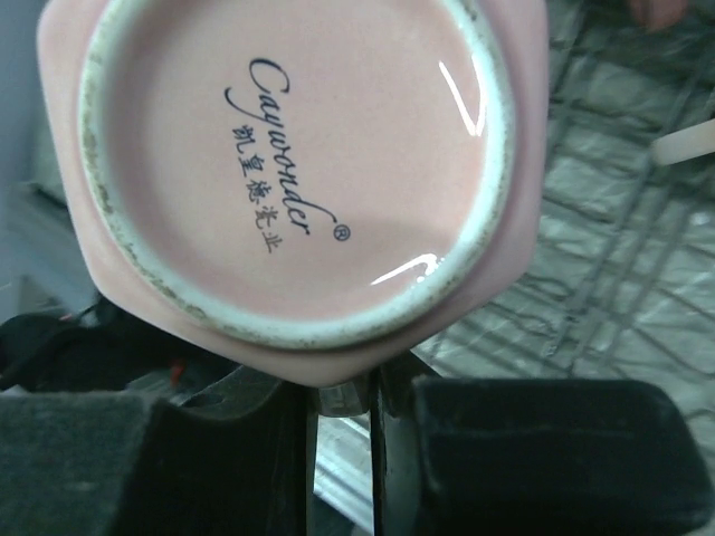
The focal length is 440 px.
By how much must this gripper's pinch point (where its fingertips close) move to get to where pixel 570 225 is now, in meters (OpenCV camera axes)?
(0.136, -0.043, 0.135)

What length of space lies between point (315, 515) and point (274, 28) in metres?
0.431

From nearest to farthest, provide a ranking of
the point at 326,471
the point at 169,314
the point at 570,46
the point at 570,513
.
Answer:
the point at 570,513, the point at 169,314, the point at 570,46, the point at 326,471

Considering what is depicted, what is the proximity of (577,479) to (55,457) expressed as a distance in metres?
0.036

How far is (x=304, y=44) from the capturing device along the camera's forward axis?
64mm

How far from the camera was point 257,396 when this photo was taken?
74mm

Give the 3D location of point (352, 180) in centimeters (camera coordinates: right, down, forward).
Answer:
(-0.2, -1.3, 6.7)

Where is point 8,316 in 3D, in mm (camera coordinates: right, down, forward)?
(-489, 71, 594)

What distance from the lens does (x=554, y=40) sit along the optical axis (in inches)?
10.64

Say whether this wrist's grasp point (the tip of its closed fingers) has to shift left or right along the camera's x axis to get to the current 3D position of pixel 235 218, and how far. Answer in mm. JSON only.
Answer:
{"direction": "left", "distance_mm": 17}

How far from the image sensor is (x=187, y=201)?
65 mm

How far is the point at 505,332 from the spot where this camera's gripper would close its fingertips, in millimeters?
197

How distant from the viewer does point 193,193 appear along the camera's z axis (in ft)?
0.215

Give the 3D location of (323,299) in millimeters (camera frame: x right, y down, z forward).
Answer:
(-6, 5, 67)

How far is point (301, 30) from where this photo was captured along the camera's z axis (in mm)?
64

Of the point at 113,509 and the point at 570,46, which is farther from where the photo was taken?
the point at 570,46

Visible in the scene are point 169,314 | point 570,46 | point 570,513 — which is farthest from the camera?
point 570,46

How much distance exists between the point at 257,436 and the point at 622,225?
0.280 metres

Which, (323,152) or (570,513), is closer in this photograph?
(570,513)

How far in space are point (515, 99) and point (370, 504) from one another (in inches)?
15.79

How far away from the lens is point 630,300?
0.277 metres

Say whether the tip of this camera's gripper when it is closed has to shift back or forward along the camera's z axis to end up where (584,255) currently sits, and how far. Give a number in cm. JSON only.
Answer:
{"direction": "forward", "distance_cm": 13.4}

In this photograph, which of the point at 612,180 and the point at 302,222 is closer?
the point at 302,222

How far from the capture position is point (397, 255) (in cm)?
6.9

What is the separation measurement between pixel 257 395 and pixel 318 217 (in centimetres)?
3.3

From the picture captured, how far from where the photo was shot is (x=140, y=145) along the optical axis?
64 millimetres

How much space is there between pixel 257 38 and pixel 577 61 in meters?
0.267
